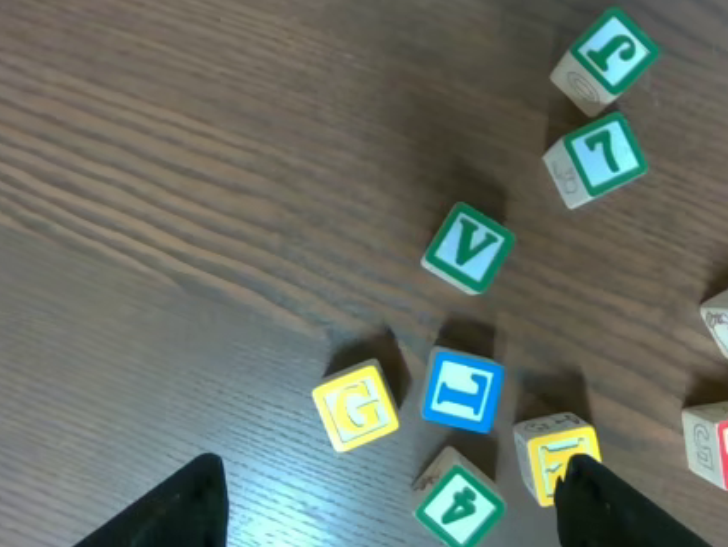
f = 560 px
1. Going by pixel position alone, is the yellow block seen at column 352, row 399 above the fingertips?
Yes
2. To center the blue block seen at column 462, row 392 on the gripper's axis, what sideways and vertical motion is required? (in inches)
right: 1.3 / down: 2.8
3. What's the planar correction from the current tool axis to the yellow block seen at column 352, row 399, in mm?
left: 15 / down: 75
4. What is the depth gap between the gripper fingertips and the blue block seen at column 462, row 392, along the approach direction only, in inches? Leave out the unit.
4.9
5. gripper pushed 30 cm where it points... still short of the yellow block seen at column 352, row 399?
No
